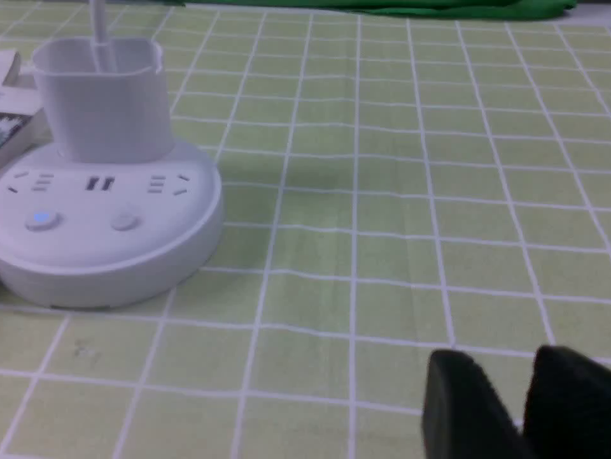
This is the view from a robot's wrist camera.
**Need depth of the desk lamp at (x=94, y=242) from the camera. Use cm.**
28.2cm

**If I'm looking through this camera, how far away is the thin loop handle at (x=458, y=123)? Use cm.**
not in the image

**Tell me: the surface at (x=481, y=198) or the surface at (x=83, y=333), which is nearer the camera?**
the surface at (x=83, y=333)

